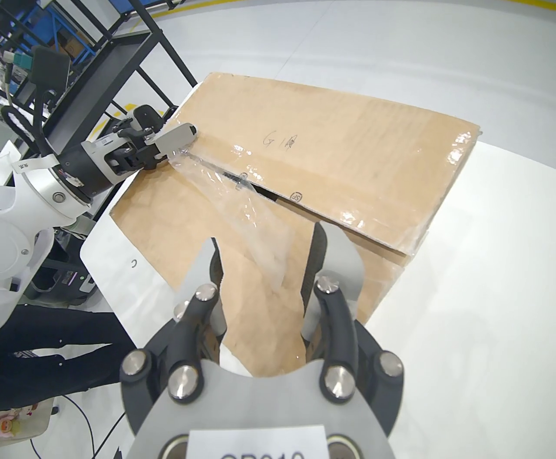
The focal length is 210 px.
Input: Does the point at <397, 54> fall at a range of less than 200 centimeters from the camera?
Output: Yep.
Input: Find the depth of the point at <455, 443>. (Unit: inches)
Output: Approx. 8.3 inches.
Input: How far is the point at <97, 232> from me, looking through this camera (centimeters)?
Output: Approx. 53.8 centimeters.
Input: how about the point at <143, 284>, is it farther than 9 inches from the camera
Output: Yep.
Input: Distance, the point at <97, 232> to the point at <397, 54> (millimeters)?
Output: Approx. 1686 millimeters.
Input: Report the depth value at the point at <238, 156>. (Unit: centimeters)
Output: Approx. 20.0 centimeters.
